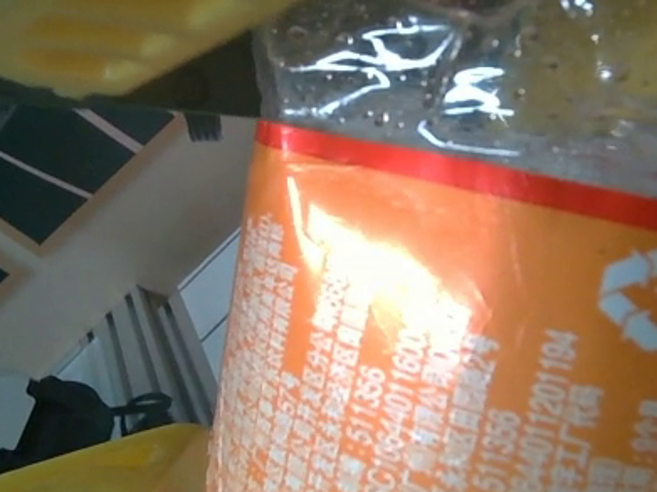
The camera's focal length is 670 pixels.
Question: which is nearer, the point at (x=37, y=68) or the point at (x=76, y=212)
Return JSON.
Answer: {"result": "point at (x=37, y=68)"}

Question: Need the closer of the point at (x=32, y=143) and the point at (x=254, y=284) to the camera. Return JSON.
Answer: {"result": "point at (x=254, y=284)"}

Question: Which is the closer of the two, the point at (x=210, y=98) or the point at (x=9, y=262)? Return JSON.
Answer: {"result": "point at (x=210, y=98)"}

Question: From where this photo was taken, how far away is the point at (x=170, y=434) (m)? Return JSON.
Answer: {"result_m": 0.088}

